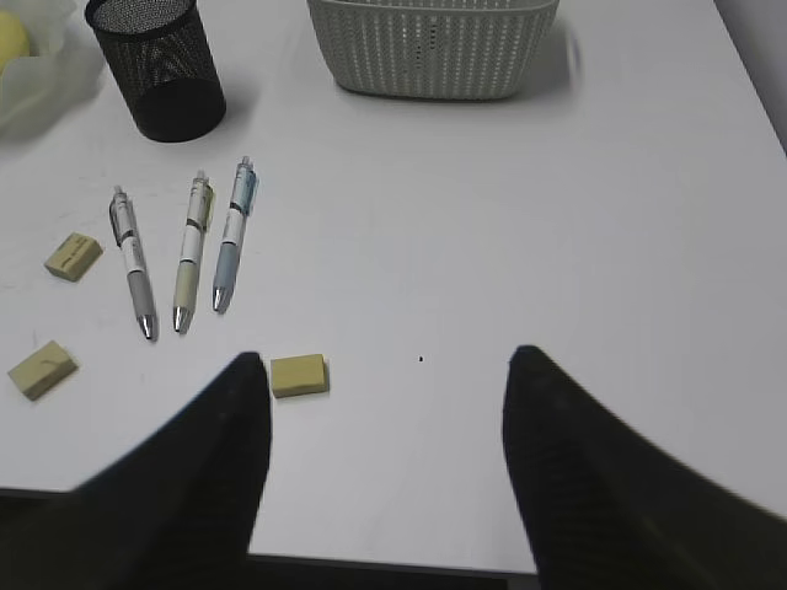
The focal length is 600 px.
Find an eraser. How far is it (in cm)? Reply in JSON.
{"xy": [298, 375], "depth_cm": 36.0}
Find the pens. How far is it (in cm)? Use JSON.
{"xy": [188, 252], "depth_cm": 42.4}
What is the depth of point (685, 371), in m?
0.368
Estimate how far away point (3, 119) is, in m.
0.513
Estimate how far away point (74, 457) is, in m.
0.347
